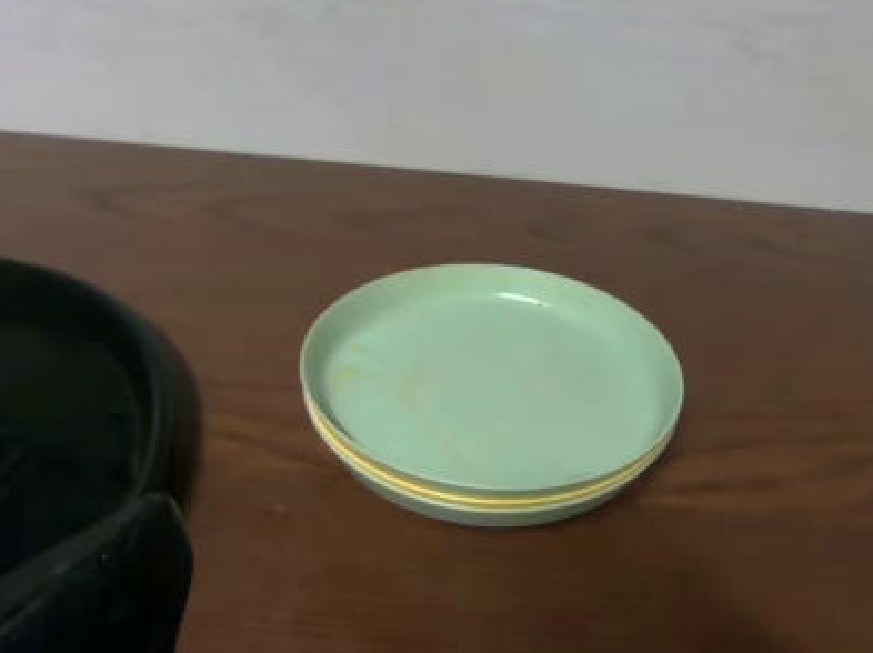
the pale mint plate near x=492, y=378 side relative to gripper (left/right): left
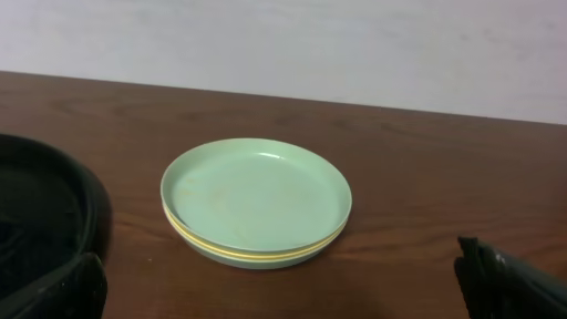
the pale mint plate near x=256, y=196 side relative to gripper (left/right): left
